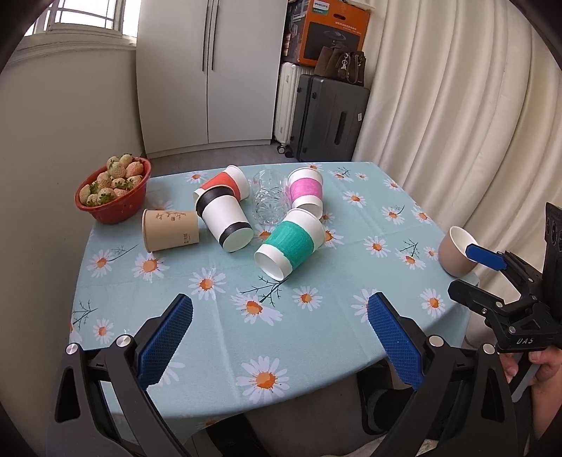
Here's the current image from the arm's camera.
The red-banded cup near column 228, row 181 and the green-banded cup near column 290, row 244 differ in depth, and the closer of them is the green-banded cup.
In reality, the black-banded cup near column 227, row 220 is 0.06 meters wide.
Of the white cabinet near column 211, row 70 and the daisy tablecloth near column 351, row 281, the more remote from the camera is the white cabinet.
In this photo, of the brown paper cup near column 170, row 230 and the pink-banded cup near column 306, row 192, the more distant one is the pink-banded cup.
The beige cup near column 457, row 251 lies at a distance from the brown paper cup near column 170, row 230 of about 0.50 meters.
